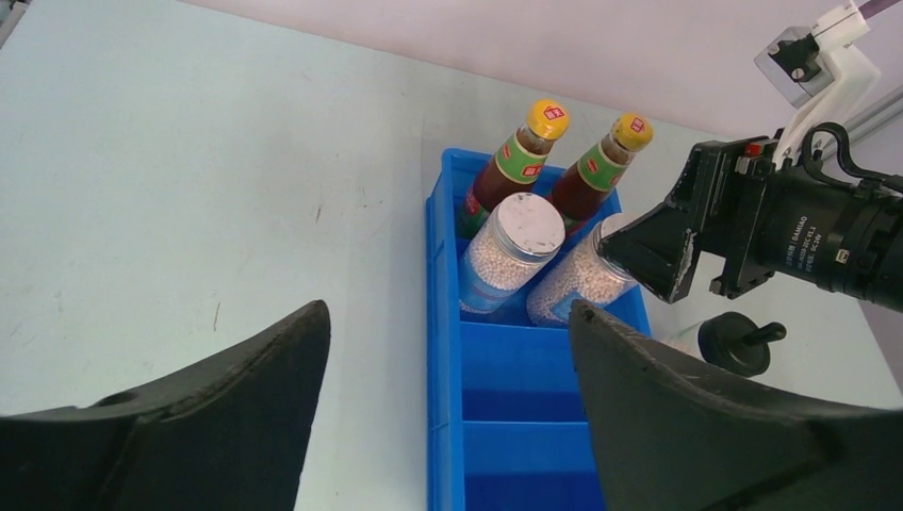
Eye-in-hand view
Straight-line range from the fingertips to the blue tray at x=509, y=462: 31.5 cm.
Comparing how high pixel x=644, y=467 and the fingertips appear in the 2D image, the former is lower.
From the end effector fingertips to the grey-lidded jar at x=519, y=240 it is 19.7 cm.
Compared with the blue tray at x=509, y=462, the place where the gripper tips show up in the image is higher.
